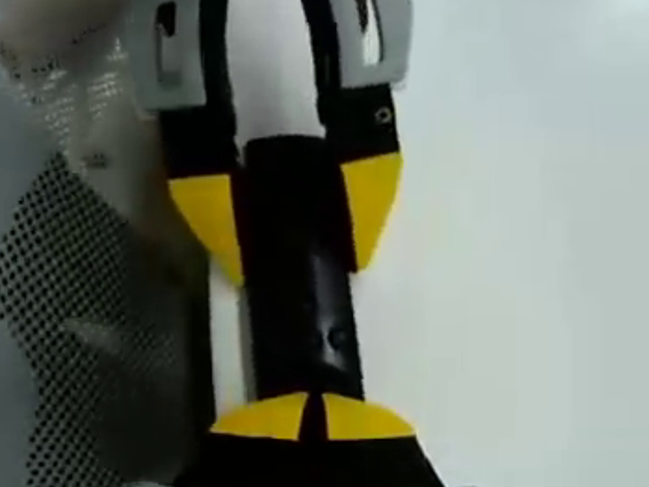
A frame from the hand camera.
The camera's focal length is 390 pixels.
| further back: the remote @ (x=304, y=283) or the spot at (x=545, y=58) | the spot at (x=545, y=58) |
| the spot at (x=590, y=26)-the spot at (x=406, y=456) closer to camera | the spot at (x=406, y=456) |
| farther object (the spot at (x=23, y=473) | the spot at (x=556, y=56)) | the spot at (x=556, y=56) |
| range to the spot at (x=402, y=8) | 0.102 m |
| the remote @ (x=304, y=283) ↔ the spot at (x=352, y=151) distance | 0.049 m |
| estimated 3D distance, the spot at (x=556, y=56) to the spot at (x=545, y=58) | 0.012 m |
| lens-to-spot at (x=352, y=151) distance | 0.120 m |
